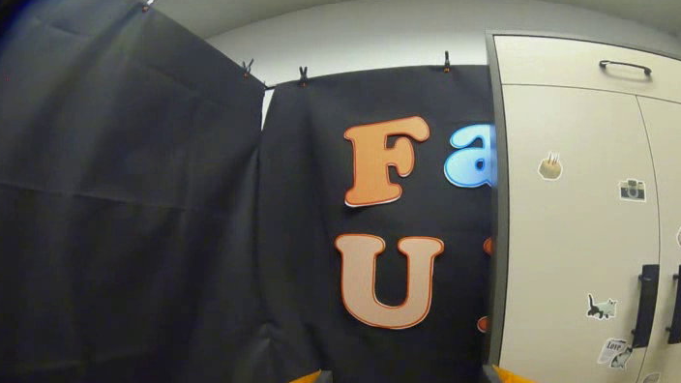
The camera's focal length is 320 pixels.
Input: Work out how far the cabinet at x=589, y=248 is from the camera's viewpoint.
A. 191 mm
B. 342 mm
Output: B. 342 mm
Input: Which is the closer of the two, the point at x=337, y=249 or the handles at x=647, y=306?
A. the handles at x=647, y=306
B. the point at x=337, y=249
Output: A. the handles at x=647, y=306
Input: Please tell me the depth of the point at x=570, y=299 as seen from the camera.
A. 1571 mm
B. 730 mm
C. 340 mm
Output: C. 340 mm
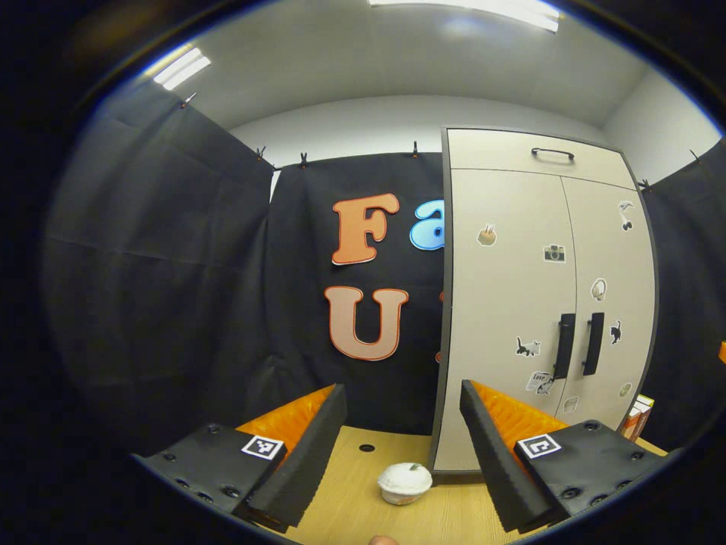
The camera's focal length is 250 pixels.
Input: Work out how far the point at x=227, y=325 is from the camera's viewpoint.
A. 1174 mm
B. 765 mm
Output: B. 765 mm
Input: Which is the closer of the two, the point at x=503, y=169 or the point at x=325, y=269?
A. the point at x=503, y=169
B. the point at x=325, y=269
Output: A. the point at x=503, y=169
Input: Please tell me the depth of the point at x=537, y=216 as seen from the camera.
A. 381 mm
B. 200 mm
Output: A. 381 mm
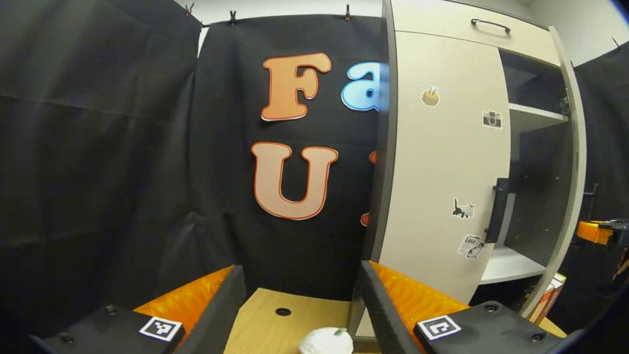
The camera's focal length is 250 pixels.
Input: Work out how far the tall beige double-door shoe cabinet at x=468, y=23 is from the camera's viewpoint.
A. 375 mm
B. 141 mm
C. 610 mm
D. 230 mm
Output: A. 375 mm
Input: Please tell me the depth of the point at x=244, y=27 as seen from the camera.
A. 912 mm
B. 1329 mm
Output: A. 912 mm
